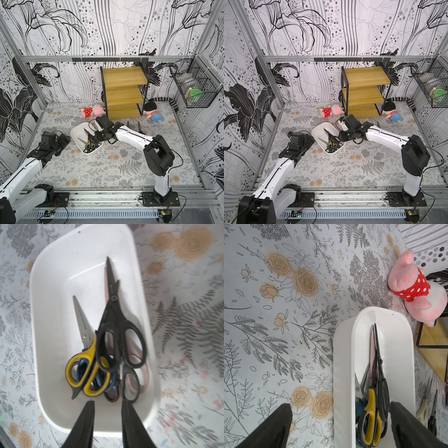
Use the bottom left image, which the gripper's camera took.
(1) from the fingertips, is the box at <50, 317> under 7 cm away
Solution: no
